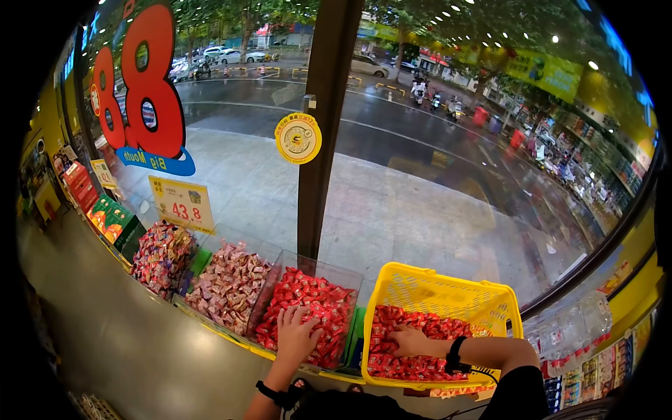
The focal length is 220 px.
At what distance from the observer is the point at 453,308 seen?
2.027ft

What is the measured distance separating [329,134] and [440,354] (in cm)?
57.8

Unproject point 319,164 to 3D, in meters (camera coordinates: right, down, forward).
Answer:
(-0.057, -0.125, 0.488)

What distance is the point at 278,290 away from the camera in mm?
615

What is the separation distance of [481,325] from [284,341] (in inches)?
26.04

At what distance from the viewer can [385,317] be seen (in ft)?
2.045

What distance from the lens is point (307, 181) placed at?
20.25 inches

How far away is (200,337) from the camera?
1280mm

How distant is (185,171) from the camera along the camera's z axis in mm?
634

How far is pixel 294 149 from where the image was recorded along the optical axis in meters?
0.348

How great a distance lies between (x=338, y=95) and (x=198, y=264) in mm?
724

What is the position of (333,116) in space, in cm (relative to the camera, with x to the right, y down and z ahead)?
(-2.2, -21.0, 40.7)

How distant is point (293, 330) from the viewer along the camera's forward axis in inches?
16.91

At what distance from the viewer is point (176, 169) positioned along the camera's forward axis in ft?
2.109

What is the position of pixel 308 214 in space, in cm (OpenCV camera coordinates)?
(-10.0, -1.1, 60.0)
